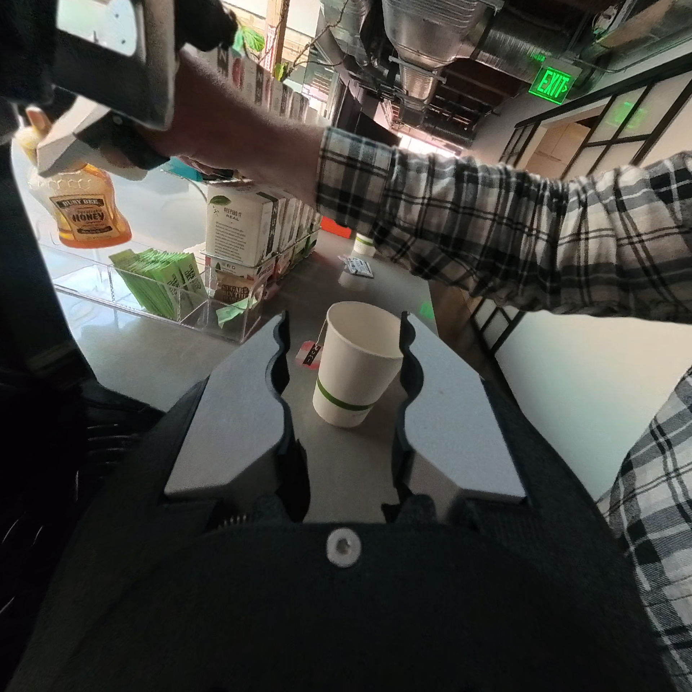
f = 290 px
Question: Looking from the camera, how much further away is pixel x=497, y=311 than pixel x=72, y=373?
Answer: 3.011 metres

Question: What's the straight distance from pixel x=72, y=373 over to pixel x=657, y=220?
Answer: 0.468 metres

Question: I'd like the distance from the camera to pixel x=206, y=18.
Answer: 0.200 metres

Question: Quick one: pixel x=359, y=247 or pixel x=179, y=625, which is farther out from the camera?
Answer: pixel x=359, y=247

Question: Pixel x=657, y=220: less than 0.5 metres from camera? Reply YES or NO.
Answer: YES

